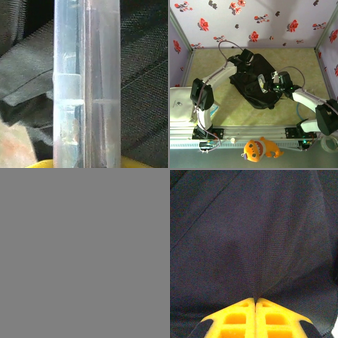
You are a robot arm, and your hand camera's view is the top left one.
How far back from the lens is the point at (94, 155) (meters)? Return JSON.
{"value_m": 0.066}

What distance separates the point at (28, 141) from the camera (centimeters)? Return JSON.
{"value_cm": 33.4}

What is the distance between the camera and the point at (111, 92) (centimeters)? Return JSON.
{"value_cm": 6.9}

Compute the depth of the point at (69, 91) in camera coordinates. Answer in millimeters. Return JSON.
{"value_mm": 69}

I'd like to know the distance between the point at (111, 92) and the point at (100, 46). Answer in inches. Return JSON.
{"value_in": 0.5}

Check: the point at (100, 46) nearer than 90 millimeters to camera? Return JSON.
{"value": true}

